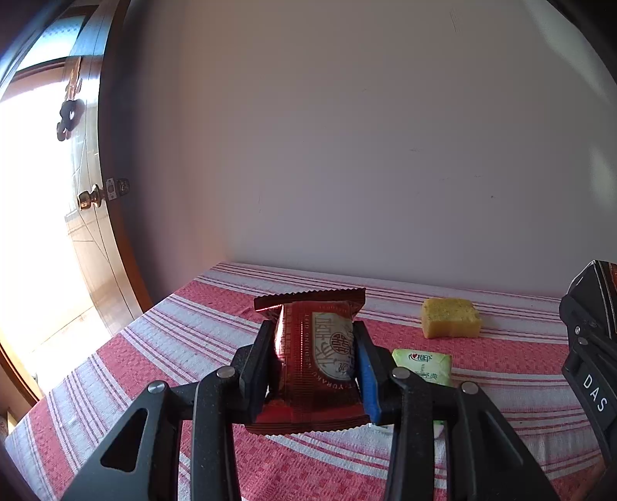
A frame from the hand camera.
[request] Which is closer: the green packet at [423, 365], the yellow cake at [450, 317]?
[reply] Should be the green packet.
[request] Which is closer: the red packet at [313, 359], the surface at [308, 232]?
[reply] Should be the red packet at [313, 359].
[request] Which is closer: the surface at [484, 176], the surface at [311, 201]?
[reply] Should be the surface at [484, 176].
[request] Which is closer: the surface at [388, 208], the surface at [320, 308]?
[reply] Should be the surface at [320, 308].
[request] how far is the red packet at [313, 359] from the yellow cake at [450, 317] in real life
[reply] It comes to 7.5 in.
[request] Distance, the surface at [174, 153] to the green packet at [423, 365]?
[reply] It comes to 22.9 in.
